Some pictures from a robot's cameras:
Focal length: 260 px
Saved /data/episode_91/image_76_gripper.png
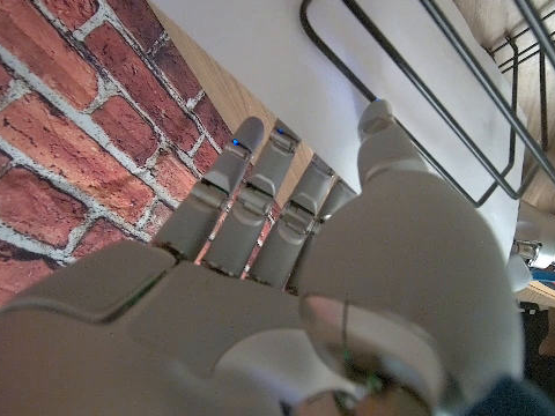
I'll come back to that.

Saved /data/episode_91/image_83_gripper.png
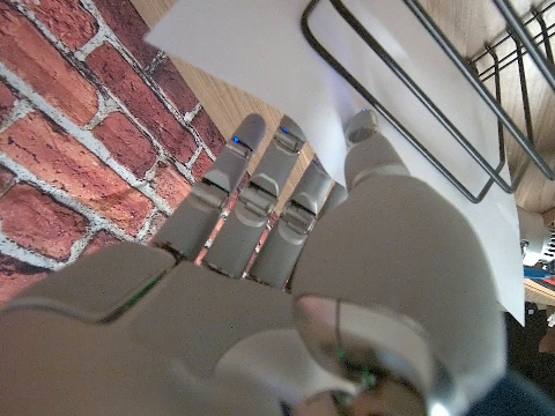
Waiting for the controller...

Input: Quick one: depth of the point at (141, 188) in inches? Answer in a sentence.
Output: Judging by eye, the point at (141, 188) is 16.3 in from the camera.
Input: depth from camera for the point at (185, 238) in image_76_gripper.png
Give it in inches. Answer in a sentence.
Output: The depth of the point at (185, 238) in image_76_gripper.png is 4.0 in.
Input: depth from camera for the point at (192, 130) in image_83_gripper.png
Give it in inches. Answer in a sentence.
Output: The point at (192, 130) in image_83_gripper.png appears at a camera distance of 19.2 in.
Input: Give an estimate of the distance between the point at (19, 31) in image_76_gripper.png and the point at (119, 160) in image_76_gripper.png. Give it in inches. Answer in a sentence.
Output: The segment joining the point at (19, 31) in image_76_gripper.png and the point at (119, 160) in image_76_gripper.png has a length of 5.9 in.
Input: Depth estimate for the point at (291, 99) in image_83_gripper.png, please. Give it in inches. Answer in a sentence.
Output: In camera coordinates, the point at (291, 99) in image_83_gripper.png has a depth of 5.0 in.
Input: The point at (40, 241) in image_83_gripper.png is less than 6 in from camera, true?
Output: no
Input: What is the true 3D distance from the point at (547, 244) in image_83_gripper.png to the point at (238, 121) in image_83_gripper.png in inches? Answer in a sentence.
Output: The distance of the point at (547, 244) in image_83_gripper.png from the point at (238, 121) in image_83_gripper.png is about 18.6 in.
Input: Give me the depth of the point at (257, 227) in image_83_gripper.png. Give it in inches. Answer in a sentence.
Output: The distance from the camera to the point at (257, 227) in image_83_gripper.png comes out to 4.7 in.
